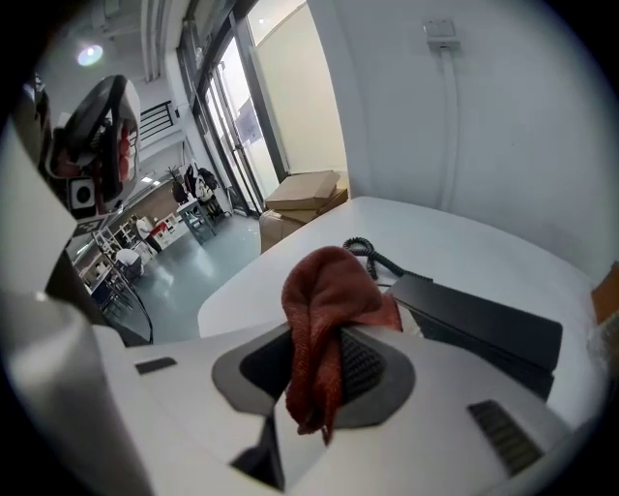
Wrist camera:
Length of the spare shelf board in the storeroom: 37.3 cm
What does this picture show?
A gripper holds a piece of reddish cloth in front of a white table in a bright indoor space.

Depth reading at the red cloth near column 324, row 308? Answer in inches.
3.7 inches

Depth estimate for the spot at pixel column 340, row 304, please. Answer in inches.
3.7 inches

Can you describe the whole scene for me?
A white and black gripper holds a reddish cloth by a white table, where a long black object and a coiled black cord are lying. Cardboard boxes are stacked beyond the table, near tall glass doors. Further back on the left, the room opens up to tables and other items on a grey floor.

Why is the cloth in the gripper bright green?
The cloth isn't green; it's a brownish red.

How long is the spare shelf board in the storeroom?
The spare shelf board is 37.3 cm long.

